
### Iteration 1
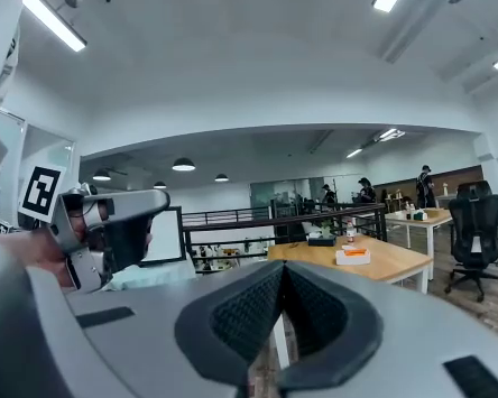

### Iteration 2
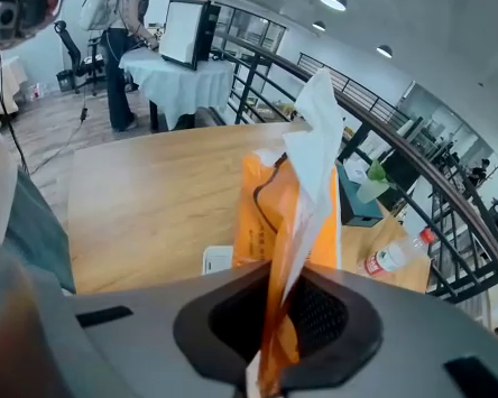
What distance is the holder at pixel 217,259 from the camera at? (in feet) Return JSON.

{"value_ft": 1.2}

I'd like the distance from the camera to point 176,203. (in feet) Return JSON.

{"value_ft": 1.4}

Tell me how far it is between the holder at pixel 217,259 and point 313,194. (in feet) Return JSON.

{"value_ft": 1.1}

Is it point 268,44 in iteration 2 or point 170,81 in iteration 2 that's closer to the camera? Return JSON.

{"value": "point 170,81 in iteration 2"}

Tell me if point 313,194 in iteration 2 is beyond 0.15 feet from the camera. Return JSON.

{"value": true}

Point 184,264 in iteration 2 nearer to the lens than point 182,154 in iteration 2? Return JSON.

{"value": true}

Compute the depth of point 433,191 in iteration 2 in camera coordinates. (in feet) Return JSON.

{"value_ft": 7.5}

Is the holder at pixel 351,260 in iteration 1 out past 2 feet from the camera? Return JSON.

{"value": true}

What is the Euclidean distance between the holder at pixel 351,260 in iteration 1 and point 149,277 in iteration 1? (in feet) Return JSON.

{"value_ft": 4.6}

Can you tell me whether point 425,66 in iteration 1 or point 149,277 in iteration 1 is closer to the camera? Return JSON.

{"value": "point 149,277 in iteration 1"}

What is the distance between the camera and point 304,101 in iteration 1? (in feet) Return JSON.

{"value_ft": 6.4}

